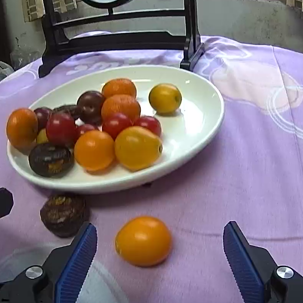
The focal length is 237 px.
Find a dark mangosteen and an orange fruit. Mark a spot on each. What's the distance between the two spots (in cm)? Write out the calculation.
Dark mangosteen: at (64, 213), depth ~ 17.0 cm
Orange fruit: at (143, 240), depth ~ 14.6 cm
Gap in the image plane ~ 6.4 cm
Depth gap = 17.0 - 14.6 = 2.4 cm
Straight-line distance = sqrt(gap in the image plane**2 + depth gap**2) = sqrt(6.4**2 + 2.4**2) = 6.8 cm
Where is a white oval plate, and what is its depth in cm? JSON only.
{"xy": [198, 96], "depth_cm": 28.7}
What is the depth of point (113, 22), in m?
1.016
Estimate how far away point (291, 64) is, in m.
0.376
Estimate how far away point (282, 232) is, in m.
0.165
